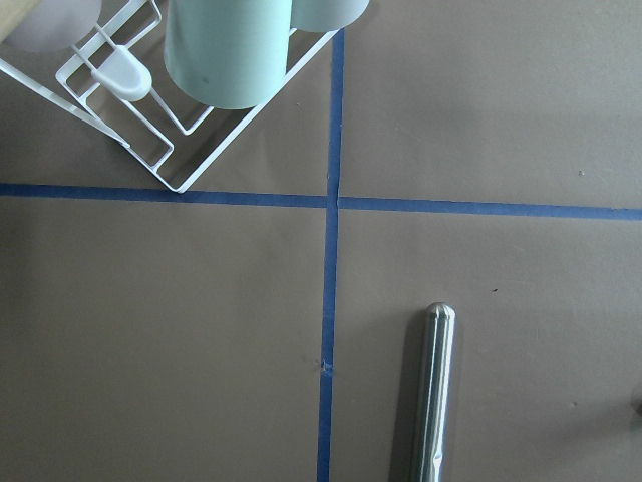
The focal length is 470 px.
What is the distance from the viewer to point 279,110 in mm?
375

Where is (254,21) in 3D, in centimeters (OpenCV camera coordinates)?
(-3.4, -11.4, 23.9)

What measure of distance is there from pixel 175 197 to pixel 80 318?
0.12 meters

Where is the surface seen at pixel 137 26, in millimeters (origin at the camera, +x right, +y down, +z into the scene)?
(-144, -170, 366)

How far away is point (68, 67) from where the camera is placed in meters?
0.36

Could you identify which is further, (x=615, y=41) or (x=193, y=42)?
(x=615, y=41)

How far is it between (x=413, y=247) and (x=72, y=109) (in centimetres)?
26.0

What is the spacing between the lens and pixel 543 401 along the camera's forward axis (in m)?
0.38

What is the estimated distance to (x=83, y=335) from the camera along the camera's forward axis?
0.37 metres

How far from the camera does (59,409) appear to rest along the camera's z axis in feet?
1.20

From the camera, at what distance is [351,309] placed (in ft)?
1.23

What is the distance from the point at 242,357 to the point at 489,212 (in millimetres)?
231

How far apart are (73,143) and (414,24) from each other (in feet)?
0.95

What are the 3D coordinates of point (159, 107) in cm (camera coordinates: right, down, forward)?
(-12.8, -10.7, 36.9)

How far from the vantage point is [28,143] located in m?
0.37

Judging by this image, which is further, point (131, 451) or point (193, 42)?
point (131, 451)

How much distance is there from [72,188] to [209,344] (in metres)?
0.16

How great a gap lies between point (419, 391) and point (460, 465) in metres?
0.07

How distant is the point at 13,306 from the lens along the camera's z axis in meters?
0.36

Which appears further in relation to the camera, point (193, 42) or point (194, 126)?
point (194, 126)

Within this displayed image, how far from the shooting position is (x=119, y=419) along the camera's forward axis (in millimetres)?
367
